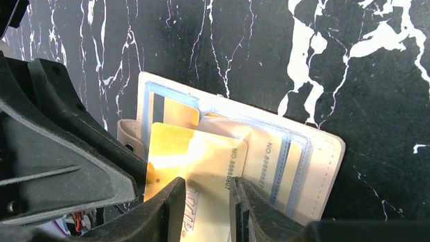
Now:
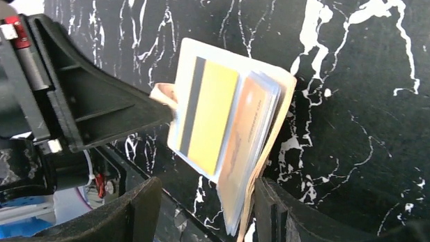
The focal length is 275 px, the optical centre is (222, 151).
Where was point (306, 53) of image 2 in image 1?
[296, 90]
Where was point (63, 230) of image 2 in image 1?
on the gripper
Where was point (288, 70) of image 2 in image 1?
[275, 111]
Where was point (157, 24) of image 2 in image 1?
[120, 45]
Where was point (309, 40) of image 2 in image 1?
[298, 74]
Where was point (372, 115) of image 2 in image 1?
[385, 174]
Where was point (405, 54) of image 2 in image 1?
[428, 100]
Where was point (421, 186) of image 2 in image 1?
out of view
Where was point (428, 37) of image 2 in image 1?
out of view
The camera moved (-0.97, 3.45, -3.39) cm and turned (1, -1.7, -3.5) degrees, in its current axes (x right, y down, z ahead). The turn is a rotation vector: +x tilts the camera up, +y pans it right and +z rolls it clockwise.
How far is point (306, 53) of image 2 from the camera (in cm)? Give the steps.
Same point in image 1: (296, 90)
Lens distortion: small
Without the rotation = (296, 90) rotated by (-1, 1.7, 3.5) degrees = (308, 99)
Shift in y = 99 - 53 = 46 px
Pixels from centre = 99 - 151 = -52 px
Depth = (focal length * move down - pixels from centre * move ahead) / shift = (275 * 3.45 - (-52) * (-3.39)) / 46 = (948.75 - 176.28) / 46 = 772.47 / 46 = 16.8 cm
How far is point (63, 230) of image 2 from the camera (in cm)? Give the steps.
Same point in image 1: it moves with the camera, so can't triangulate
Depth ~ 7.5 cm
